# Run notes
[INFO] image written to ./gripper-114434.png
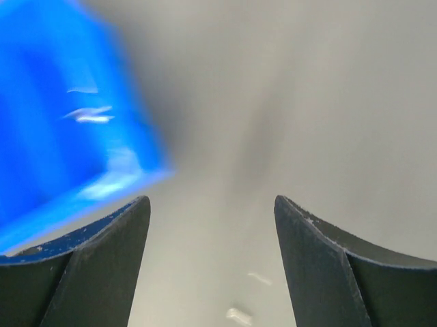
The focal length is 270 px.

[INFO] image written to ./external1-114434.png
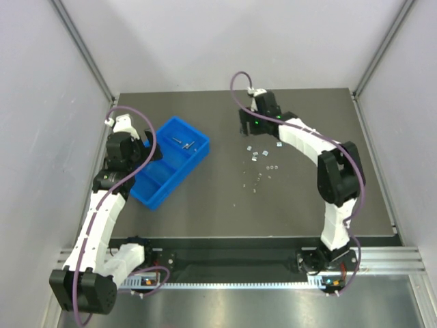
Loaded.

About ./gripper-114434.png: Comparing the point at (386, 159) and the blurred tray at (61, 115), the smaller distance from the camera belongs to the point at (386, 159).
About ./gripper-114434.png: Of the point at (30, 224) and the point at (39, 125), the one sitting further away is the point at (39, 125).
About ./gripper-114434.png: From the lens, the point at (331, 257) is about 7.6 cm away.
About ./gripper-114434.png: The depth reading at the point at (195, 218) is 28.2 cm.
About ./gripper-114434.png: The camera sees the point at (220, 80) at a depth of 27.4 cm.
